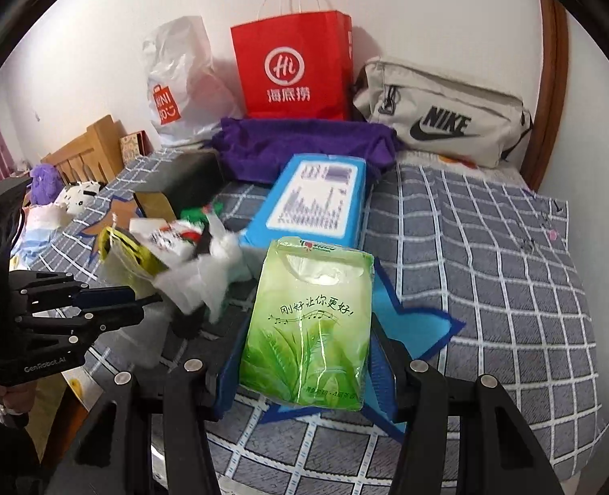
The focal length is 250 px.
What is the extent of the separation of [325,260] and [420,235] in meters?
0.182

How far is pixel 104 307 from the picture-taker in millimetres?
133

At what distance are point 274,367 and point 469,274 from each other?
211mm

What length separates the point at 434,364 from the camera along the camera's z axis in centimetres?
15.1

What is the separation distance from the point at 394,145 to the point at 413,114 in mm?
74

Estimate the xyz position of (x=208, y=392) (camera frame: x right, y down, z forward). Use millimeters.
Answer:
(-31, 46, 65)

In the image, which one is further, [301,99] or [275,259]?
[301,99]

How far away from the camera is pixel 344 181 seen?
0.238 meters

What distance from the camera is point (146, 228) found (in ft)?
0.789

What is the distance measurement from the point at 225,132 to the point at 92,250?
0.351 metres

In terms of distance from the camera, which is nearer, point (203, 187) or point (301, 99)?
point (203, 187)

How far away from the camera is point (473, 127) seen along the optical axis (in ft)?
1.106

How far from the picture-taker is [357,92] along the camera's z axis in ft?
1.444

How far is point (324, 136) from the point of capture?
1.494 ft

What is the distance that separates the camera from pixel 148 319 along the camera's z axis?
188mm

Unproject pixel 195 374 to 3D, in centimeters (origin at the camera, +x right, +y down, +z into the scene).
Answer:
(-3.6, 4.1, 6.8)

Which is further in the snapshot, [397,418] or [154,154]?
[154,154]

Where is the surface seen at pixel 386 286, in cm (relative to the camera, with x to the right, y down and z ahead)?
(7.4, 3.5, 21.5)

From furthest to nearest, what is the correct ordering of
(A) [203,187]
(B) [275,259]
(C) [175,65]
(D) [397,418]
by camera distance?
(C) [175,65] → (A) [203,187] → (B) [275,259] → (D) [397,418]

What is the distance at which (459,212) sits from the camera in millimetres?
283

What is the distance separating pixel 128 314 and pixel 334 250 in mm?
159

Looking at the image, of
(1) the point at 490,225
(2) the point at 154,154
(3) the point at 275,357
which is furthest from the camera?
(2) the point at 154,154

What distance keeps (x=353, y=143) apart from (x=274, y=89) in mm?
212
